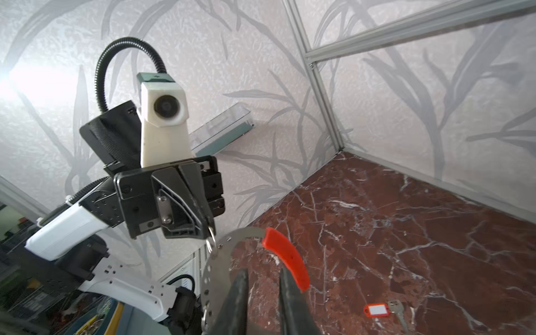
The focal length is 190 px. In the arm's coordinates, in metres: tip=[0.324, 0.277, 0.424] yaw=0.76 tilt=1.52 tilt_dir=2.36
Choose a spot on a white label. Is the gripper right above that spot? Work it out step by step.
White label: pixel (376, 311)
Spot straight below the gripper: below the image
Error right in the image ≈ 0.053 m
Error up in the image ≈ 0.137 m
Image right, in the arm's axes = (cos(yaw), sin(yaw)) = (cos(0.76), sin(0.76)) = (0.725, 0.689)
Image up, in the arm's axes = (-sin(yaw), cos(yaw)) = (-0.689, 0.725)
Move = error right * image right + error up * image up = 0.053 * (0.725, 0.689) + 0.137 * (-0.689, 0.725) = (-0.056, 0.136) m
Target = tip + move = (0.324, 0.277) + (-0.056, 0.136) = (0.268, 0.413) m
Distance to move = sqrt((-0.056)^2 + 0.136^2) = 0.147 m
Lined up (within 0.02 m)? 0.147 >= 0.02, so no
